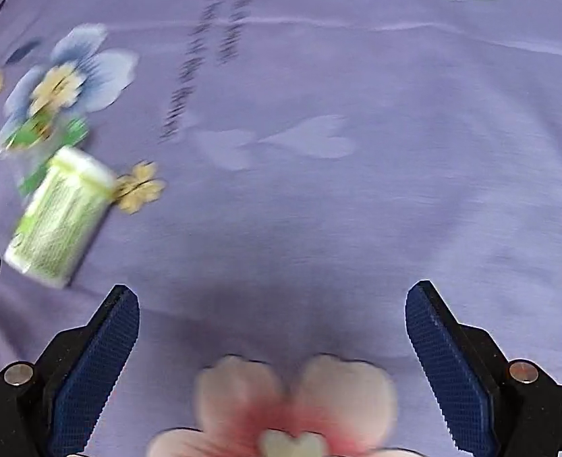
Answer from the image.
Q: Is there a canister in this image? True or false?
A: True.
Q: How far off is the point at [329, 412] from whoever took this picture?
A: 21.5cm.
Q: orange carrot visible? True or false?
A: False.
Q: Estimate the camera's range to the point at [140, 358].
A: 24.3cm.
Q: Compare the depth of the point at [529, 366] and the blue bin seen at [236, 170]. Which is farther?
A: I don't see a blue bin.
